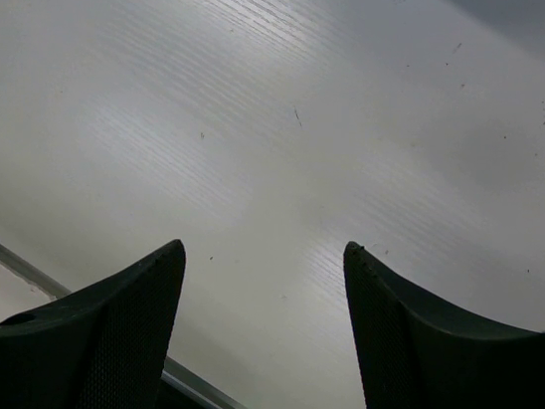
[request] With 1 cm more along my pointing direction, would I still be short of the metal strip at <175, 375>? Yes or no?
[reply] Yes
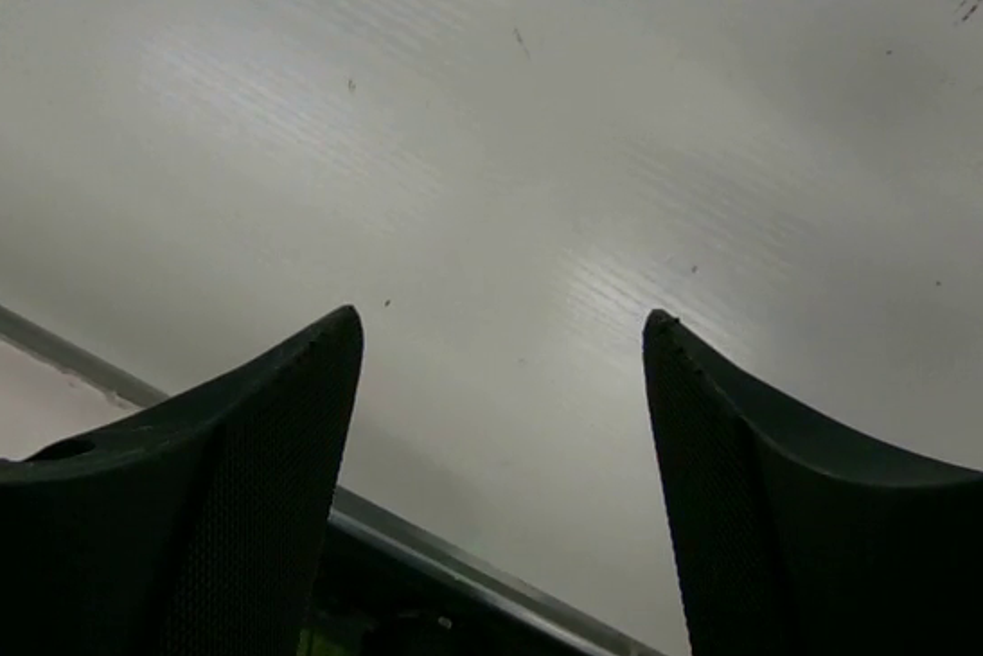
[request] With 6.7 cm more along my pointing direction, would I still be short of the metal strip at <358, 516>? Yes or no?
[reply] No
